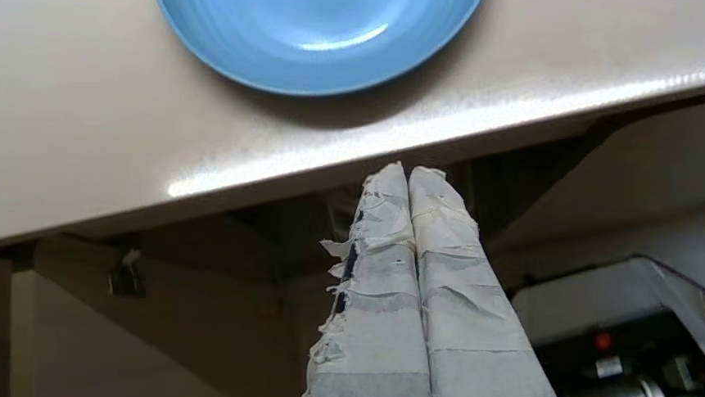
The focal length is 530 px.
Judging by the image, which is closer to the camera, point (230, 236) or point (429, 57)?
point (429, 57)

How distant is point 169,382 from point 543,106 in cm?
42.4

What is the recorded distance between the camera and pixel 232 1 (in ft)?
1.03

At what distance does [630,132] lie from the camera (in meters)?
0.35

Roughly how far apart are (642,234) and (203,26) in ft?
3.31

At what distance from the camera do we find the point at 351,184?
12.62 inches

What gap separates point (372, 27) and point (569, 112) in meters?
0.12

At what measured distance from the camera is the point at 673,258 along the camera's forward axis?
102.3cm

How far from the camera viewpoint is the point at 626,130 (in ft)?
1.13

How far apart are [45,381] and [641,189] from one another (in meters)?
0.59

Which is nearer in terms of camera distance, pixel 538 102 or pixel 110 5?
pixel 538 102

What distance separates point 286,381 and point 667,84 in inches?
33.10

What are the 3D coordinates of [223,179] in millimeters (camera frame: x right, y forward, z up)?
(-71, 296, 10)

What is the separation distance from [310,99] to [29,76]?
17.4 cm

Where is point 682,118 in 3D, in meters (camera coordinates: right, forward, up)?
(0.210, 0.332, 0.051)

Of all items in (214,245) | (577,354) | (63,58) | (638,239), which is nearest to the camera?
(63,58)

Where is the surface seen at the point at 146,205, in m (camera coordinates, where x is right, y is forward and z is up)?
(-0.115, 0.299, -0.004)

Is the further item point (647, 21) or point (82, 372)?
point (82, 372)

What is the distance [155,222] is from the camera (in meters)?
0.33

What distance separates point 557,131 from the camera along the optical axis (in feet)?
0.99

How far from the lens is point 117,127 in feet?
1.02

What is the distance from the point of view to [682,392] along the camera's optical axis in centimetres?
86.9

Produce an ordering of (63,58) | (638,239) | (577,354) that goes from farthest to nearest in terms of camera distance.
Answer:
(638,239) > (577,354) > (63,58)
